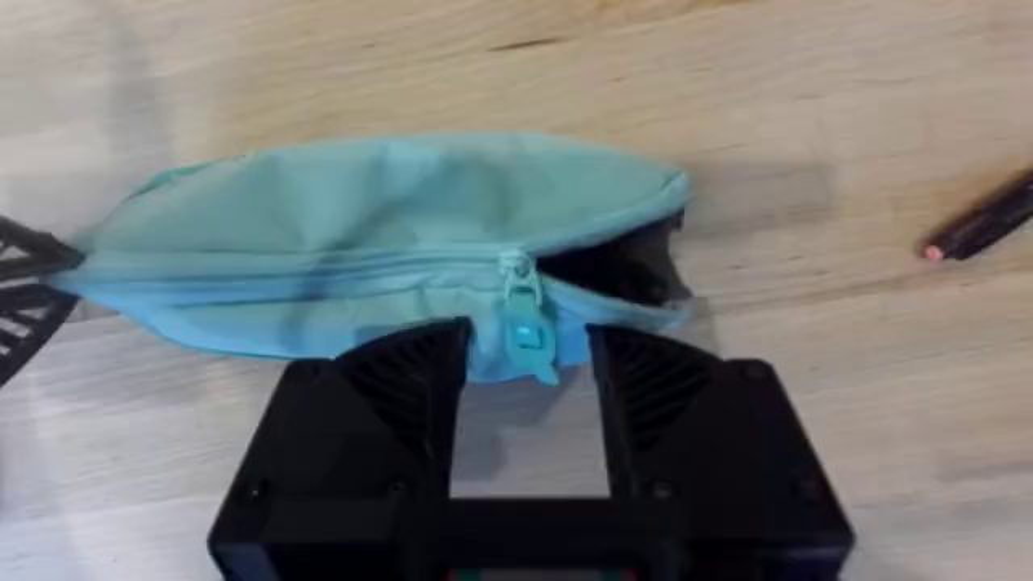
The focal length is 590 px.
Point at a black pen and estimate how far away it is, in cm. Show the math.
Position in the image: (1003, 212)
Edges: (974, 208), (997, 241)
Apparent size = sqrt((997 - 974)^2 + (241 - 208)^2) = 40 px
True size ≈ 1.7 cm
Depth = focal length * true size / apparent size = 590 * 1.7 / 40 = 25.1 cm
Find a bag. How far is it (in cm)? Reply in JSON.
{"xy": [288, 250], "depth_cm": 20.9}
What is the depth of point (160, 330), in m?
0.210
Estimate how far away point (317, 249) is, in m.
0.210
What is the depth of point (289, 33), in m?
0.271
